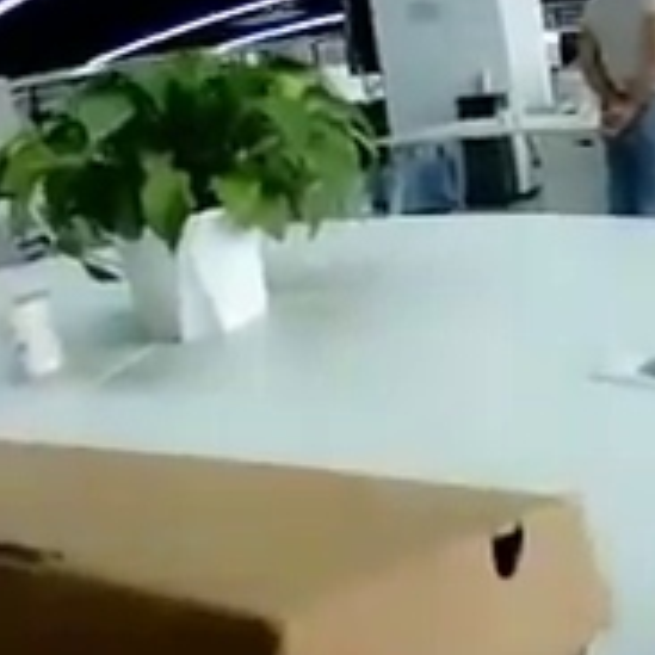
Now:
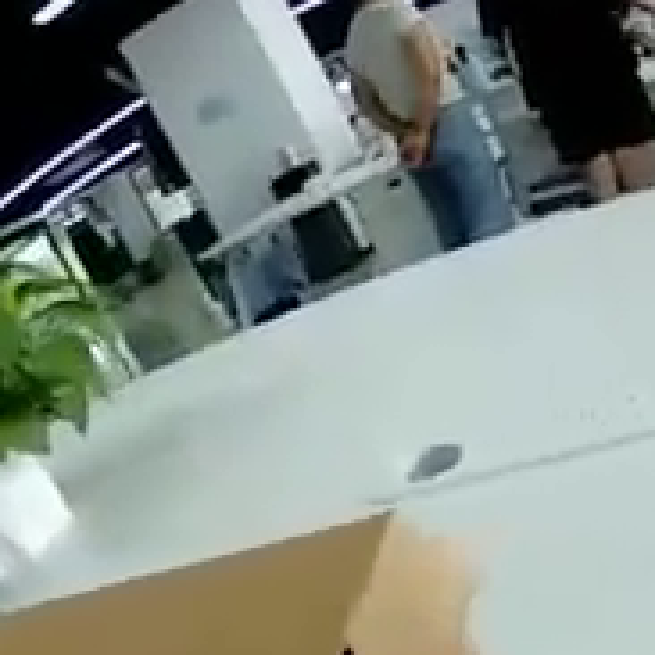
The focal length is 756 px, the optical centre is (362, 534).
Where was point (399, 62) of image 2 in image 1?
[635, 35]
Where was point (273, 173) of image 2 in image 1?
[463, 91]
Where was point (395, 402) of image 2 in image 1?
[617, 315]
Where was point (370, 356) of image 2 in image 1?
[587, 273]
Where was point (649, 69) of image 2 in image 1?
out of view
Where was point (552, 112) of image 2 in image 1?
out of view
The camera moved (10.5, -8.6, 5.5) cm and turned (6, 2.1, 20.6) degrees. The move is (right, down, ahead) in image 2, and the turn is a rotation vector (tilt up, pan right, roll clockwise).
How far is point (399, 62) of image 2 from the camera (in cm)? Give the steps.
In image 1: (635, 35)
Lens distortion: too large to triangulate
Depth by eye ≈ 221.1 cm
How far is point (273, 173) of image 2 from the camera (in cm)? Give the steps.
In image 1: (463, 91)
Lens distortion: too large to triangulate
Depth by eye ≈ 498.9 cm
